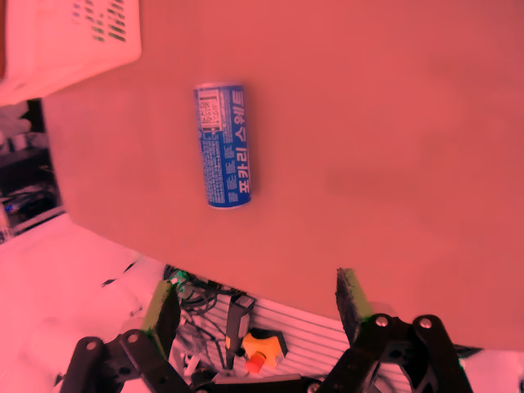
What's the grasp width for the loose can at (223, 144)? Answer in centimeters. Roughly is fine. 5 centimetres
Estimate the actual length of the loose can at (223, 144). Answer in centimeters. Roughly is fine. 14 centimetres
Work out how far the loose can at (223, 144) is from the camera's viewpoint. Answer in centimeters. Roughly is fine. 30 centimetres
